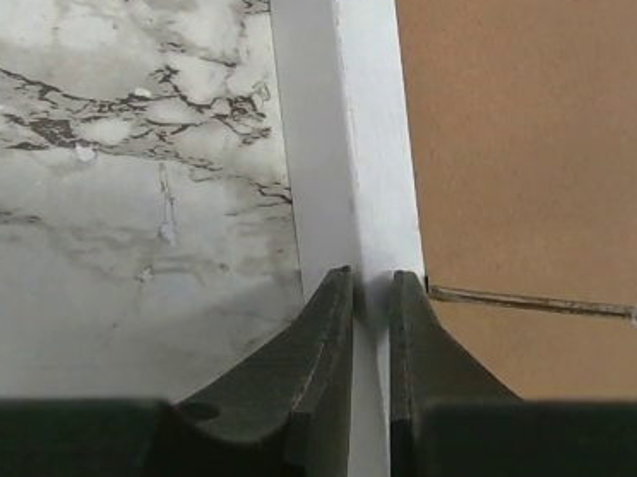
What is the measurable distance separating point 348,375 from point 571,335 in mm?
112

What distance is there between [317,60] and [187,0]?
3.1 centimetres

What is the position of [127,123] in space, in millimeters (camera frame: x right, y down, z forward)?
(-39, -24, 143)

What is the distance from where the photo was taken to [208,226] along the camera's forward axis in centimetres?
15.3

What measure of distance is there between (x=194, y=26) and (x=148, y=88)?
1.8 centimetres

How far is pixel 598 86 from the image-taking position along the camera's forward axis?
0.698 feet

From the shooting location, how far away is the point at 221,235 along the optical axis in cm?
15.5

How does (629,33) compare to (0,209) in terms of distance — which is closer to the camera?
(0,209)

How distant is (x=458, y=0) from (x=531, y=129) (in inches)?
1.76

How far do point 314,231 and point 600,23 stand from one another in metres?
0.130

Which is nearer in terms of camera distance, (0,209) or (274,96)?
(0,209)

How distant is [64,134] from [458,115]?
9.4 cm

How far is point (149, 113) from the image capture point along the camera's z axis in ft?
0.477

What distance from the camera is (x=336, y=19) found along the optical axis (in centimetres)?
14.4

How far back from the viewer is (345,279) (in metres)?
0.139

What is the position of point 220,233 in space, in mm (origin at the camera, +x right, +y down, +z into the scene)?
(-22, -1, 155)

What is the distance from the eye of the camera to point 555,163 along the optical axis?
0.652 feet

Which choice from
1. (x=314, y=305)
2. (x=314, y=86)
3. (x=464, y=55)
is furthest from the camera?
(x=464, y=55)

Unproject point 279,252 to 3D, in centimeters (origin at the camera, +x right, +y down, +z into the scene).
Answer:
(-0.9, 0.3, 16.4)

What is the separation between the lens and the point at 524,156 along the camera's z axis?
0.190m

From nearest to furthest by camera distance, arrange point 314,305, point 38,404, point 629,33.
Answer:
1. point 38,404
2. point 314,305
3. point 629,33

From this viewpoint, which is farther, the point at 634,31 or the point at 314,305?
the point at 634,31

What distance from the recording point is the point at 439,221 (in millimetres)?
170
